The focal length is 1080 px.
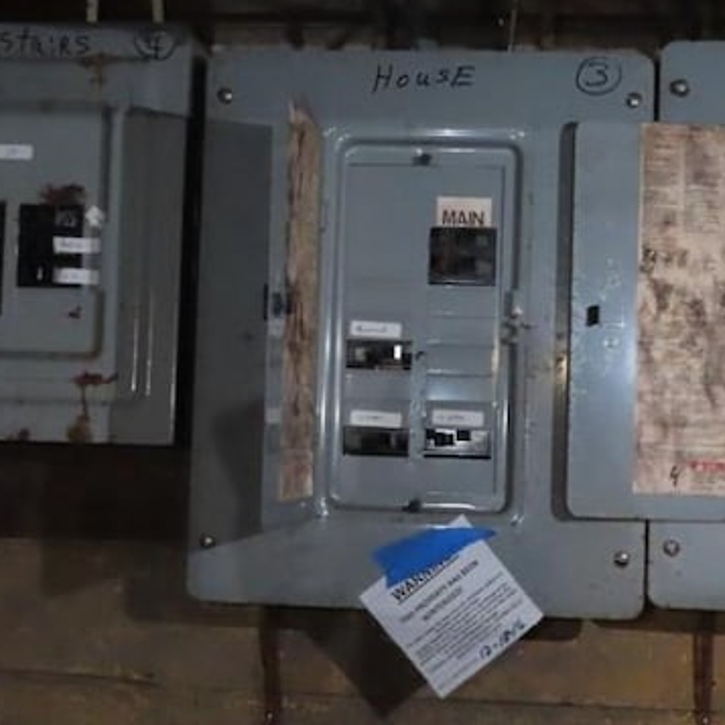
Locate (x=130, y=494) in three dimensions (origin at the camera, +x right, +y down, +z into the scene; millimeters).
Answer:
(-293, 168, 1381)

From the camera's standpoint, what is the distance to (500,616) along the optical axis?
3.75 ft

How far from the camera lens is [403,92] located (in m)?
1.18

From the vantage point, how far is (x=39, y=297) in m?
1.20

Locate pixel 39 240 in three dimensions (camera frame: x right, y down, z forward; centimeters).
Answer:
(-35, -13, 120)

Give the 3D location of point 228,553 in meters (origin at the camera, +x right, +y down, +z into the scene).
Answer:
(-0.14, 0.21, 1.17)

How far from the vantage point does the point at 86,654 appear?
137 cm

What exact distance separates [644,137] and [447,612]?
0.55 m

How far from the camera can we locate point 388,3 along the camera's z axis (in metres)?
1.39

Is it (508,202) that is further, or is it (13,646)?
(13,646)

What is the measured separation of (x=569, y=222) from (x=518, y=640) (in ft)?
1.69

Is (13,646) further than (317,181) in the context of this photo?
Yes

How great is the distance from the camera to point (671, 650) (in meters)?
1.29

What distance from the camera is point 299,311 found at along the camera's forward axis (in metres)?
1.11

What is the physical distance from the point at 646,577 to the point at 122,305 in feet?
2.09

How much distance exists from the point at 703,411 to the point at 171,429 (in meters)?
0.58

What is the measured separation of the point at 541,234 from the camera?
1152 mm

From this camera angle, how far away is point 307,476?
1150 millimetres

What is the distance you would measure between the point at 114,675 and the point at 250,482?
15.1 inches

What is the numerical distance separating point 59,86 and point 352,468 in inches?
21.2
